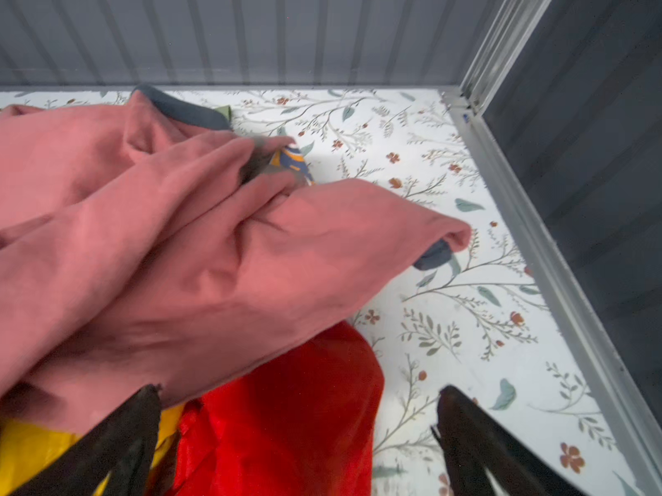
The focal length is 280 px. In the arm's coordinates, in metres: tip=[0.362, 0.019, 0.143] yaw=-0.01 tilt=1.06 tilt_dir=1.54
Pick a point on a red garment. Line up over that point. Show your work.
Red garment: at (277, 435)
Going straight down, the gripper lands at: (294, 415)
Error right in the picture ≈ -0.009 m
Error up in the picture ≈ -0.008 m
Picture right, in the arm's axes = (cos(yaw), sin(yaw)) = (cos(-0.01), sin(-0.01)) = (1.000, -0.010)
Picture up, in the arm's axes = (-sin(yaw), cos(yaw)) = (0.010, 1.000)
Move = error right · picture right + error up · picture up = -0.009 · (1.000, -0.010) + (-0.008) · (0.010, 1.000) = (-0.009, -0.008) m
Goal = tip + move = (0.362, 0.019) + (-0.009, -0.008) = (0.353, 0.011) m
Length of the move = √((-0.009)² + (-0.008)²) = 0.012 m
Lined up to begin with (within 0.02 m)? 0.012 < 0.02, so yes
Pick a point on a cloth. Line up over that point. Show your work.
Cloth: at (202, 259)
Going straight down, the gripper lands at: (294, 415)
Error right in the picture ≈ -0.047 m
Error up in the picture ≈ 0.061 m
Picture right, in the arm's axes = (cos(yaw), sin(yaw)) = (cos(-0.01), sin(-0.01)) = (1.000, -0.010)
Picture up, in the arm's axes = (-sin(yaw), cos(yaw)) = (0.010, 1.000)
Move = error right · picture right + error up · picture up = -0.047 · (1.000, -0.010) + 0.061 · (0.010, 1.000) = (-0.046, 0.061) m
Goal = tip + move = (0.362, 0.019) + (-0.046, 0.061) = (0.316, 0.080) m
Length of the move = √((-0.046)² + 0.061²) = 0.076 m
Lined up to begin with (within 0.02 m)? 0.076 ≥ 0.02, so no
